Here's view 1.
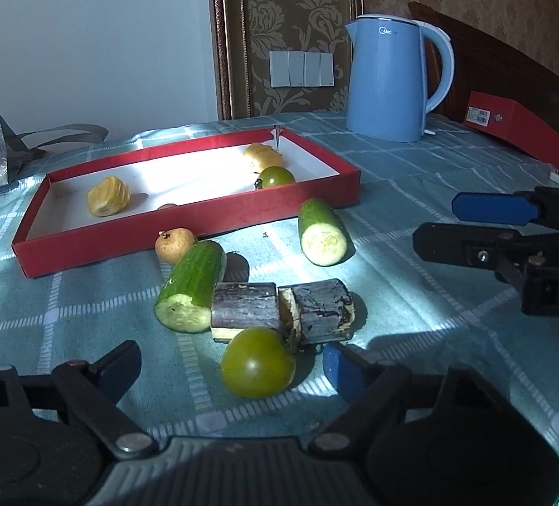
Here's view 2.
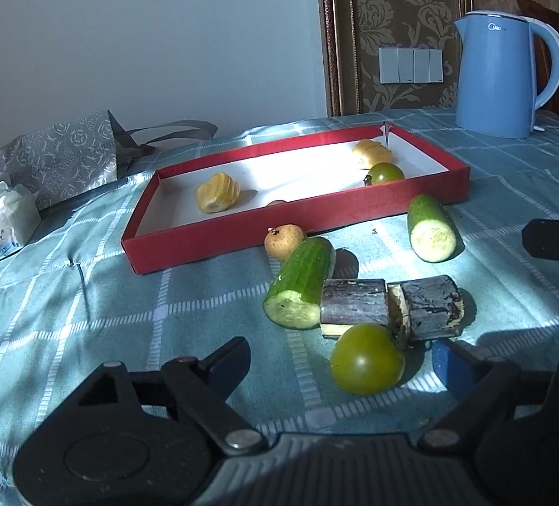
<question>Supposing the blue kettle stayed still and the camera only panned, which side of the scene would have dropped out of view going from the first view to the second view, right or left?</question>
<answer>Right.</answer>
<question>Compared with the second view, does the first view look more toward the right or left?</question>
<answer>Right.</answer>
